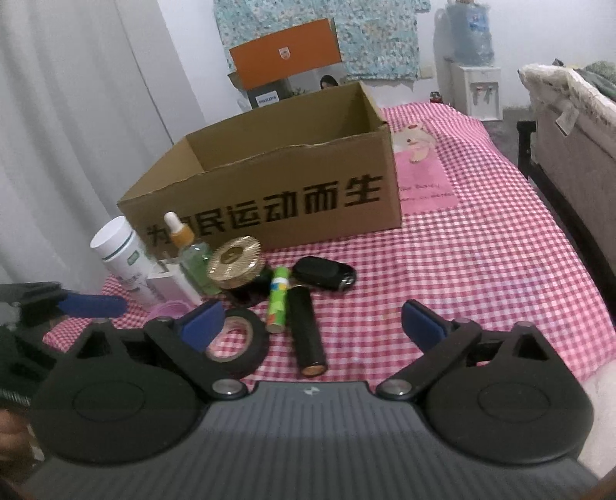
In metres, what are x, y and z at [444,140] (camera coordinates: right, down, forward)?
(0.199, -0.151, 0.383)

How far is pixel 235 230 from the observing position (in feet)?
0.976

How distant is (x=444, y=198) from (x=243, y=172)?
8.46 inches

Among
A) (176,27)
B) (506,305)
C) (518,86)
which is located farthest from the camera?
(518,86)

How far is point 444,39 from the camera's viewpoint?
1.277 m

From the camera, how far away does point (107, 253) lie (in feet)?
0.770

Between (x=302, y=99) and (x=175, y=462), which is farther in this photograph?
(x=302, y=99)

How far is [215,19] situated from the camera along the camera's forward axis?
1422mm

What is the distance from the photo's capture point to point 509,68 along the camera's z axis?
1.237m

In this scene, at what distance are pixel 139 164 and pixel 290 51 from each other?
0.935 meters

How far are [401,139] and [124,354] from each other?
46.2 cm

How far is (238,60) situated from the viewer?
1015 millimetres

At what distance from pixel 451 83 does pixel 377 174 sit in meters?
1.730

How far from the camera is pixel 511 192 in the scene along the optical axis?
26.8 centimetres

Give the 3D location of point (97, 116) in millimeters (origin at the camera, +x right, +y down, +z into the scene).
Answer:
(-1019, -592, 985)

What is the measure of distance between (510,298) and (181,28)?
1.785 metres

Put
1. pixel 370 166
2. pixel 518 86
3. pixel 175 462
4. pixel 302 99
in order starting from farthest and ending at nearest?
pixel 518 86 > pixel 302 99 > pixel 370 166 > pixel 175 462

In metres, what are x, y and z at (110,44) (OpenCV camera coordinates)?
(-1.067, -1.044, 0.962)

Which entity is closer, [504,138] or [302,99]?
[302,99]

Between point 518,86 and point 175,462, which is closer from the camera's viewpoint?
point 175,462

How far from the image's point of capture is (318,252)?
11.42 inches

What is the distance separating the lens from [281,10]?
52.98 inches

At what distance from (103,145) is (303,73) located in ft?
3.234
